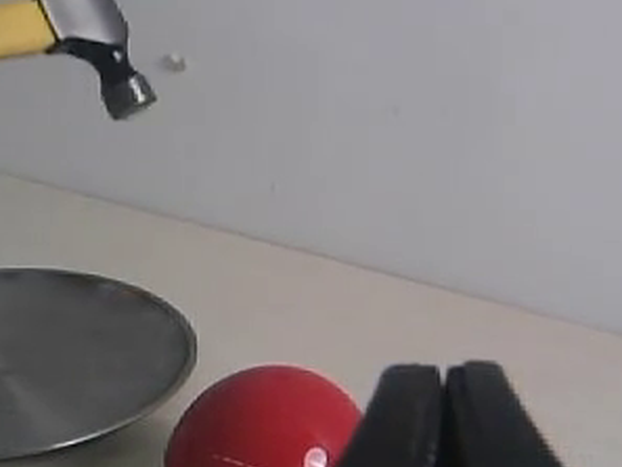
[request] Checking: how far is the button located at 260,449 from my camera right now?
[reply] 0.442 meters or so.
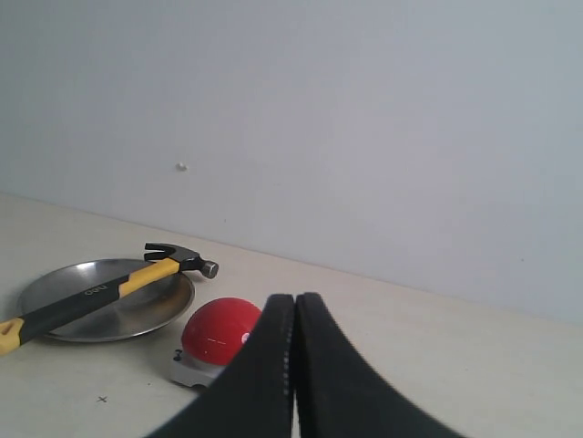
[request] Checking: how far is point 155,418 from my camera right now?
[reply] 0.405 meters or so.
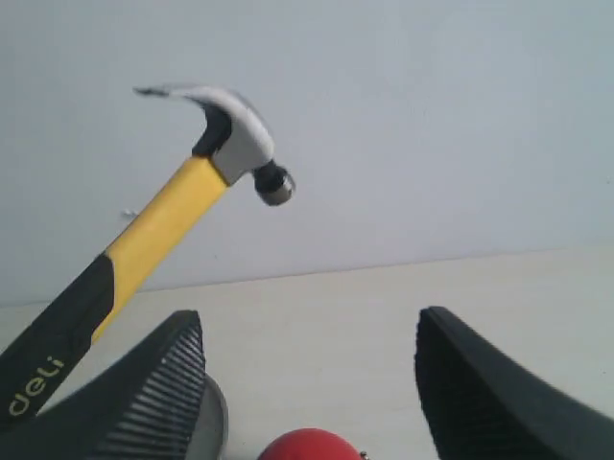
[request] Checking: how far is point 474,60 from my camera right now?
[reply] 0.459 meters or so.
